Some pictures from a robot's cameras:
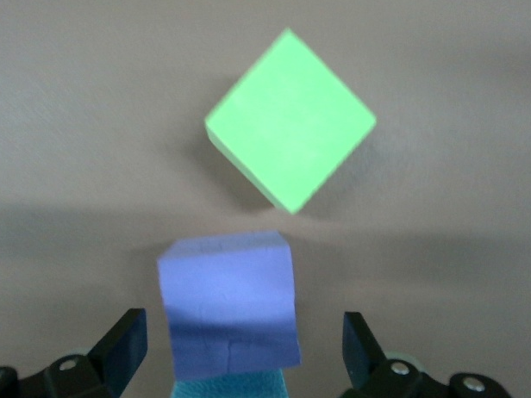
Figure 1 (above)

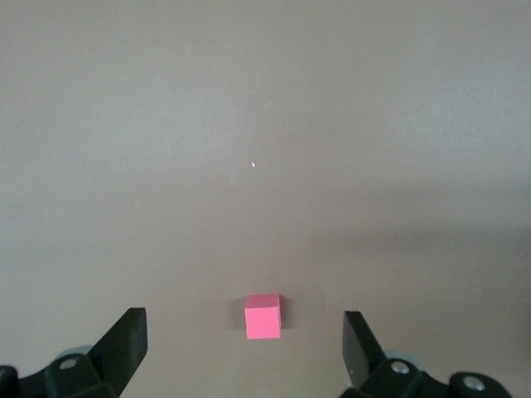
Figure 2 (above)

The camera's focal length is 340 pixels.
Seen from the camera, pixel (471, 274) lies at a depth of 62.4 cm.
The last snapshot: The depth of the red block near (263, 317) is 59.8 cm.
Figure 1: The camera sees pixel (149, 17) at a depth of 20.3 cm.
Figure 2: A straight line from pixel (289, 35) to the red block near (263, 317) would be 50.3 cm long.
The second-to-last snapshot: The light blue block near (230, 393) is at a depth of 13.9 cm.
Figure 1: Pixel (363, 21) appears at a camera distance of 21.5 cm.
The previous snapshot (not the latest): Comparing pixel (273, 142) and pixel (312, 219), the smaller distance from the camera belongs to pixel (273, 142).
